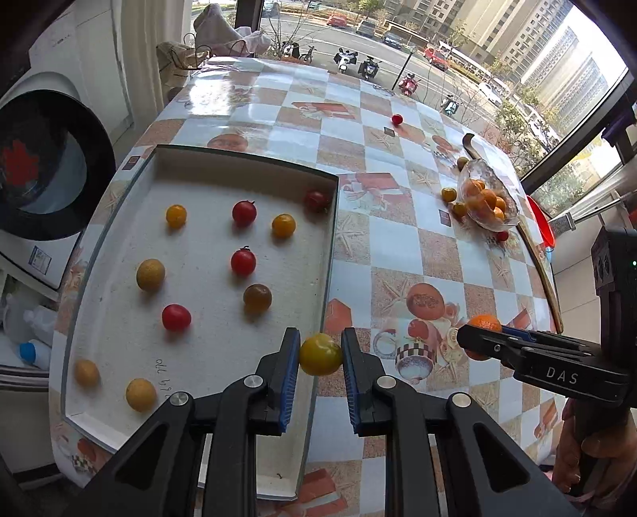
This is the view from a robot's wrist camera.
**Could you figure out which of the yellow cherry tomato at pixel (320,354) and the shallow white tray at pixel (119,247) is farther away?**
shallow white tray

**the depth at the spot at (487,107)? Use inches. Leave out the unit.**
102.2

**how much behind the spot at (319,443) is the spot at (489,281)
Use inches. Leave out the unit.**
4.6

**Measure the straight-line distance from the spot at (319,443) to the yellow cherry tomato at pixel (320,354). Use inches. Leave out the unit.**
4.8

**Depth estimate for the spot at (476,93), please. Use inches. Leave out the unit.**
99.7

**Depth to the spot at (271,259), please. Use inches. Leave out the unit.**
8.7

**Range to the spot at (274,74)? Use inches. Leave out the unit.**
14.1

**I need the actual distance from the shallow white tray at pixel (119,247) to the spot at (487,107), not the on-screen one. Use inches. Leave out the unit.**
180.1

